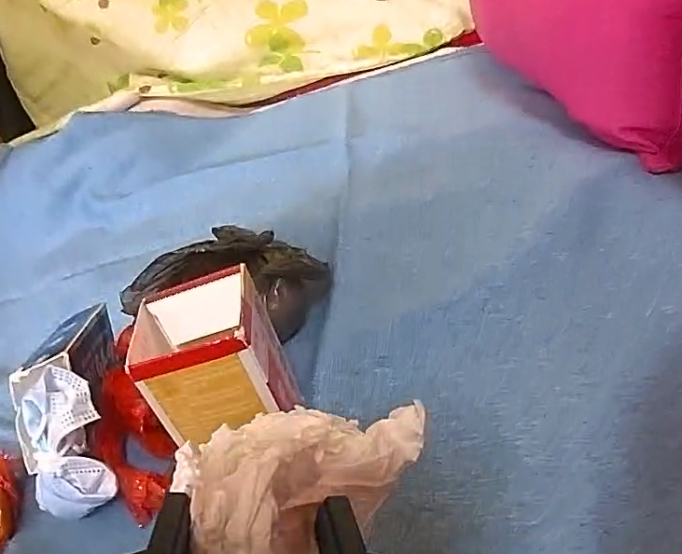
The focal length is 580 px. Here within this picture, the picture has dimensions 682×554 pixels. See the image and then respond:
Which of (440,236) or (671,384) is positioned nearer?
(671,384)

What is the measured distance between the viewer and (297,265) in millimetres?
299

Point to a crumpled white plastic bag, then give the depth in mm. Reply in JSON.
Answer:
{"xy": [286, 503], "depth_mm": 118}

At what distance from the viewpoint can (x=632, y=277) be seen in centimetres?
27.3

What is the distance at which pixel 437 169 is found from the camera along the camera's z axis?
1.342 ft

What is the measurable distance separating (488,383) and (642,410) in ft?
0.23

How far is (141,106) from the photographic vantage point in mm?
693

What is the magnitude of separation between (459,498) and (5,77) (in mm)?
1169

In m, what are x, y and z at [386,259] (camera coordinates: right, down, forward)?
(0.027, -0.010, 0.339)

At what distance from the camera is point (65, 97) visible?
99.8cm

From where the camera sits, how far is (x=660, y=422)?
0.676ft

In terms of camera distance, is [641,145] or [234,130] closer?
[641,145]

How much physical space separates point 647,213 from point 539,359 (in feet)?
0.43

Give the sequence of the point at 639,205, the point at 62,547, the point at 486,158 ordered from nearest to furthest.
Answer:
the point at 62,547 < the point at 639,205 < the point at 486,158

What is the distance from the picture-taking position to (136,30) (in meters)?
0.79

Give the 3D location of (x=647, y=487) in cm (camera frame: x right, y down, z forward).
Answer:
(12.0, 7.4, 18.7)

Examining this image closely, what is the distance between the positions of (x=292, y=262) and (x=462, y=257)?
0.10 m

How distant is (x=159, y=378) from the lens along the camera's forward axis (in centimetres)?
19.3
